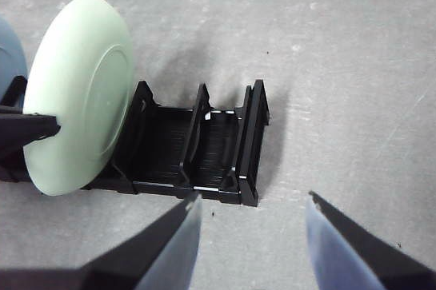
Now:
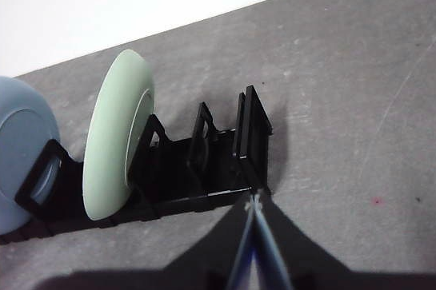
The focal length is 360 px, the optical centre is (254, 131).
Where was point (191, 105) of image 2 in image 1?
[182, 56]
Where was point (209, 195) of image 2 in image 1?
[194, 188]
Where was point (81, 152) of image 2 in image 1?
hidden
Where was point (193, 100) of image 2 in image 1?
[185, 49]
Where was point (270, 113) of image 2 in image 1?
[270, 96]
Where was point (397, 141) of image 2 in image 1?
[394, 173]
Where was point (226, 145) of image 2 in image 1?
[219, 124]
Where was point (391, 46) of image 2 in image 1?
[413, 50]
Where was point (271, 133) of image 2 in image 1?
[268, 124]
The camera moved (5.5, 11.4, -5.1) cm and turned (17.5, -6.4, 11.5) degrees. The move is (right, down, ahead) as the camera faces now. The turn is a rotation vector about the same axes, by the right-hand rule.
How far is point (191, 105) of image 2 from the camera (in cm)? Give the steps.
Match in image 1: (182, 56)
Lens distortion: small
With the camera's turn undone = (182, 56) rotated by (-17.5, 6.4, -11.5) degrees = (221, 178)
Disparity in y = 178 − 105 = 73 px
Pixels from centre = 178 − 131 = 47 px
Depth = (focal length × move down − pixels from centre × move ahead) / disparity = (360 × 11.4 − 47 × (-5.1)) / 73 = (4104 − (-239.7)) / 73 = 4343.7 / 73 = 59.5 cm
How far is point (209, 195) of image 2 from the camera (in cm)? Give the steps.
Match in image 1: (194, 188)
Lens distortion: small
With the camera's turn undone = (194, 188) rotated by (-17.5, 6.4, -11.5) degrees = (256, 317)
Disparity in y = 317 − 195 = 122 px
Pixels from centre = 317 − 131 = 186 px
Depth = (focal length × move down − pixels from centre × move ahead) / disparity = (360 × 11.4 − 186 × (-5.1)) / 122 = (4104 − (-948.6)) / 122 = 5052.6 / 122 = 41.4 cm
